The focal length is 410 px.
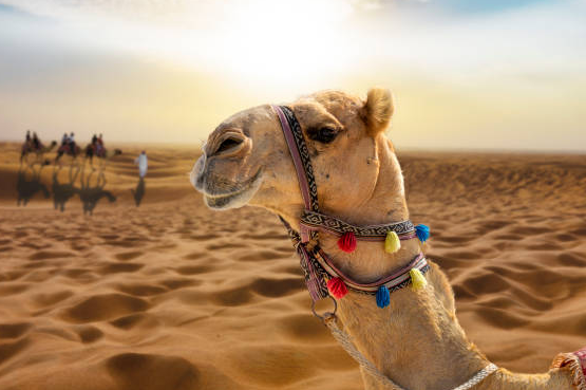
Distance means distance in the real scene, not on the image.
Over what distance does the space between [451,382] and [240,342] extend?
8.84 ft

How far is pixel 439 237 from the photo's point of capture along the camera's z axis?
831 centimetres

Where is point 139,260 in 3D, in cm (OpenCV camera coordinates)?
(-257, 110, 688)

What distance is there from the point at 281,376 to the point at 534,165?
28.5 metres

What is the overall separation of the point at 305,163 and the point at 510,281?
495cm

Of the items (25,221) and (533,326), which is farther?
(25,221)

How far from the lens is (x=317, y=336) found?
4041 mm

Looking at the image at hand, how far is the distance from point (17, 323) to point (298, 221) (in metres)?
4.10

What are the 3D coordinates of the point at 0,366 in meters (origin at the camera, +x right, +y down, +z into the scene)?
(-2.45, 1.43, 3.42)

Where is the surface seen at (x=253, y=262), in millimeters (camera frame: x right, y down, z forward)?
(-635, 1099, 6662)

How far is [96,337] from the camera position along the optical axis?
3976 millimetres

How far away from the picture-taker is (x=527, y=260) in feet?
19.9

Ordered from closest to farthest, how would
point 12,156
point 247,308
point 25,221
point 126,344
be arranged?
point 126,344
point 247,308
point 25,221
point 12,156

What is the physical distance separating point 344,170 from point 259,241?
24.0 feet

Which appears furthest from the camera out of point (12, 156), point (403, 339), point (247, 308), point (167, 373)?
point (12, 156)

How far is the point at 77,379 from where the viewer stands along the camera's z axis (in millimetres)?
3087

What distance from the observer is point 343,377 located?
3.27 metres

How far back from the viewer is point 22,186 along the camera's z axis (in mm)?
17305

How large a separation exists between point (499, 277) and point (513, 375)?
14.1 ft

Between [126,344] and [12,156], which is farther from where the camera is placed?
[12,156]

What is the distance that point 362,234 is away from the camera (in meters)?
1.35

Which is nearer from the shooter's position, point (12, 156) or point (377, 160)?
point (377, 160)

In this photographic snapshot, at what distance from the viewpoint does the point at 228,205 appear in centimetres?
127
